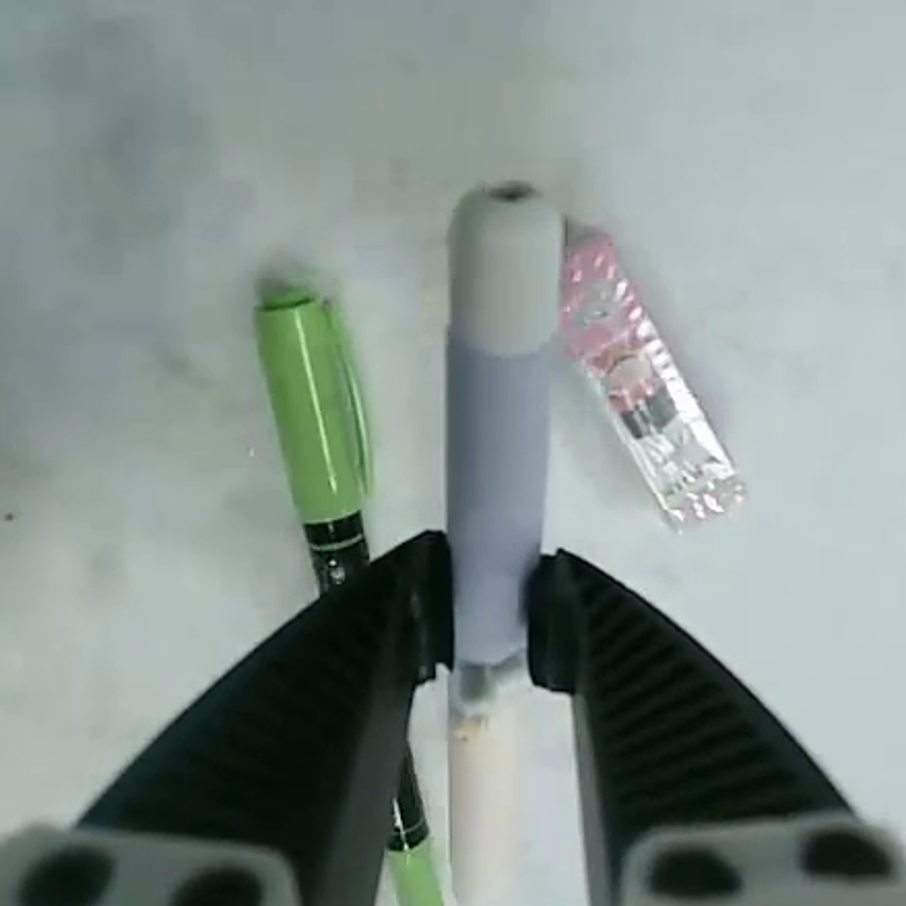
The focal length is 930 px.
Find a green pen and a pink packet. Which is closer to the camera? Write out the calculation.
Green pen: pixel (300, 331), depth ≈ 15.9 cm
Pink packet: pixel (611, 341), depth ≈ 17.9 cm
Depths: 15.9 < 17.9
Closer to the camera: green pen
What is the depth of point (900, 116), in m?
0.177
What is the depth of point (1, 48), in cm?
14.6
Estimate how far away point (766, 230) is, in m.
0.179
